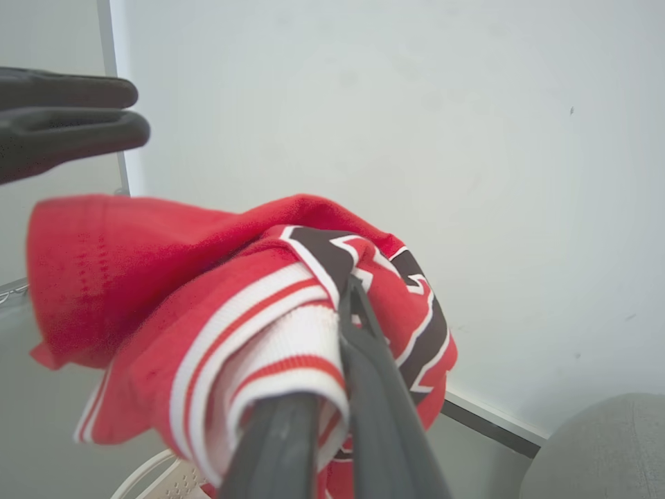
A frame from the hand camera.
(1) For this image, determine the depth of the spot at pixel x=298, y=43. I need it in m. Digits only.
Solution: 0.589
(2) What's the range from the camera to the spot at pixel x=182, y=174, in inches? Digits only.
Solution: 33.7
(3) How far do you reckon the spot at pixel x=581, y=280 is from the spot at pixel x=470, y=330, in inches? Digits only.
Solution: 7.4
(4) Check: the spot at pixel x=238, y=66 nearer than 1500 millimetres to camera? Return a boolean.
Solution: True
